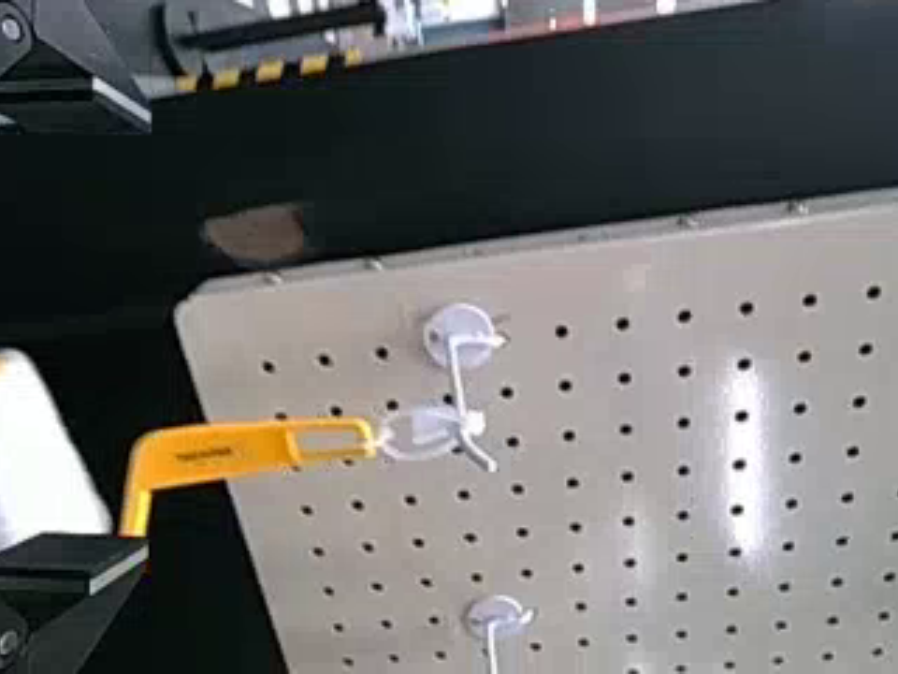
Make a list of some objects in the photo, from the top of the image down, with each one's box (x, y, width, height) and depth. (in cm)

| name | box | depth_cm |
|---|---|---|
| white hook | [424, 303, 81, 169] | 28.6 |
| white hook | [466, 595, 70, 79] | 35.3 |

